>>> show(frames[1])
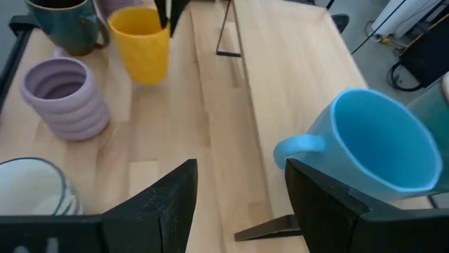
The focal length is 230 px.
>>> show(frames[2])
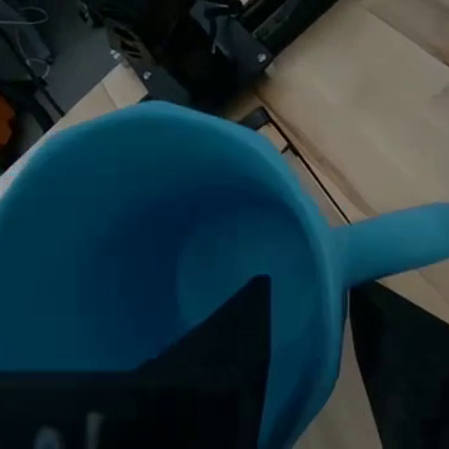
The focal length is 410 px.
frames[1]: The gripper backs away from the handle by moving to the left.
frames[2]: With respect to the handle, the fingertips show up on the left side of the frame.
